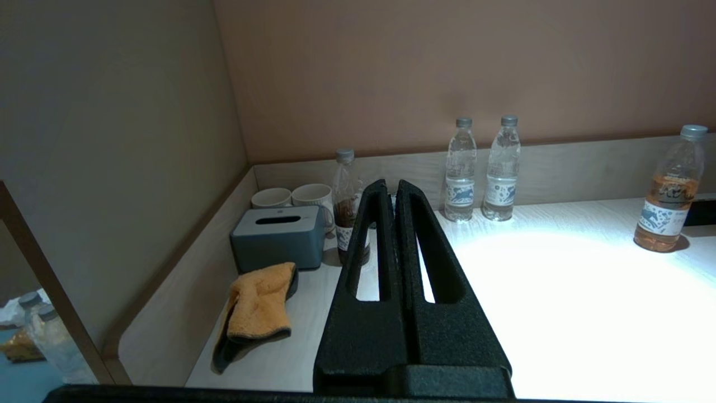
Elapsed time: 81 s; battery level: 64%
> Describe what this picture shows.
A black gripper points over a white surface with plastic bottles, white cups, a blue-grey box and an orange and dark cloth against a wall.
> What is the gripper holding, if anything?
Nothing
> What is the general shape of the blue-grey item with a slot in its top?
A rectangular box
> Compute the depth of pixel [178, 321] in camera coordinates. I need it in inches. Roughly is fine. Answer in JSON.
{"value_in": 20}
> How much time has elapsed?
The elapsed time is 81 s.
